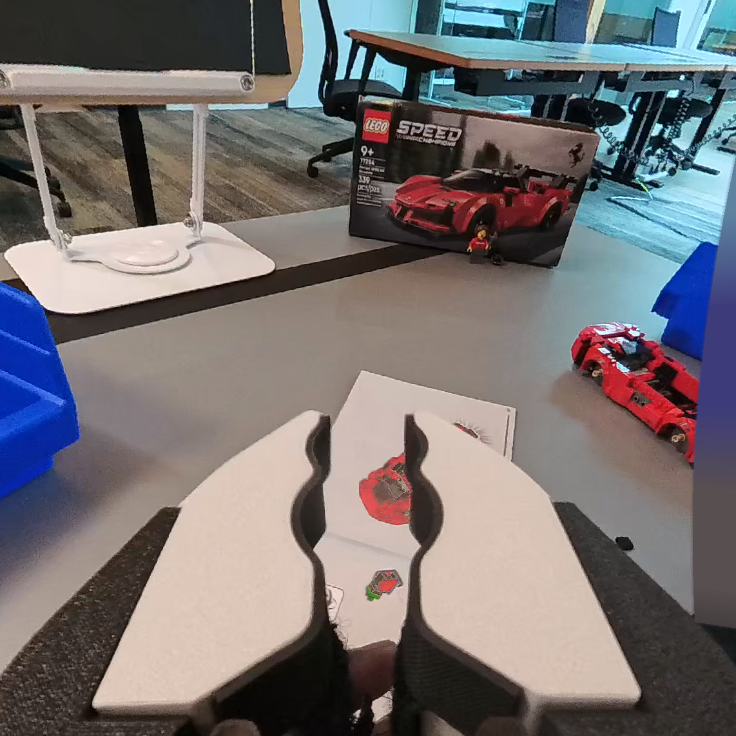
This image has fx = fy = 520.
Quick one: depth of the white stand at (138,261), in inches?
21.0 inches.
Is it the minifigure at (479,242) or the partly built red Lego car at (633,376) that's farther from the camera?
The minifigure.
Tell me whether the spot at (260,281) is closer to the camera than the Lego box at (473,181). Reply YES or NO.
YES.
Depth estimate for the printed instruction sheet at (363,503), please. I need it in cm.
30.6 centimetres.
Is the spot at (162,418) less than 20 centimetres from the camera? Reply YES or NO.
NO.
